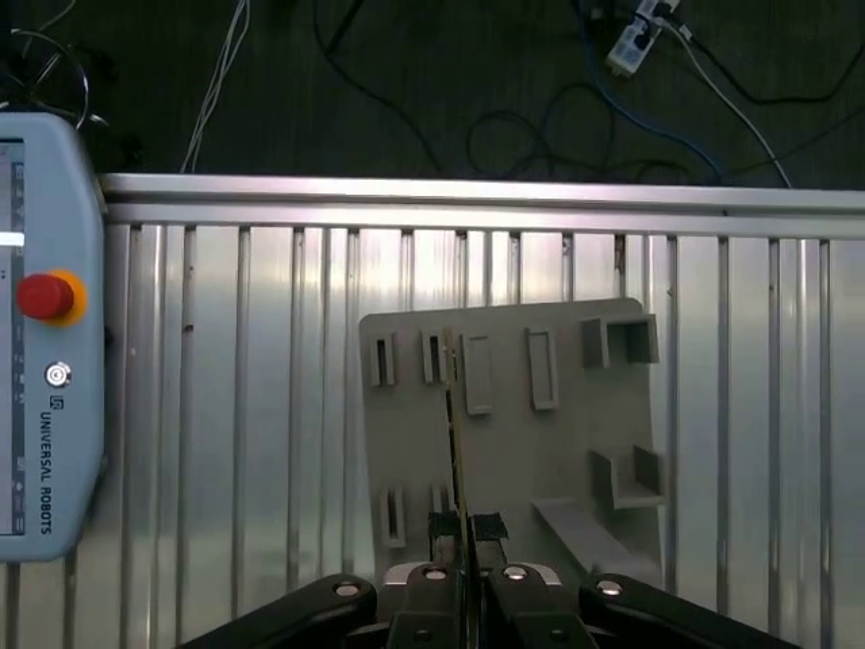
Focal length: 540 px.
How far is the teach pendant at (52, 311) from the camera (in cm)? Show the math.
True size ≈ 29.2 cm
Edges: (52, 115), (52, 559)
Size in the image = 559 - 115 = 444 px
Distance = focal length * true size / size in the image = 540 * 29.2 / 444 = 35.5 cm
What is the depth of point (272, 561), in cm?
38.6
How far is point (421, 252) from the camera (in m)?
0.396
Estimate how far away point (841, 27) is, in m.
1.294
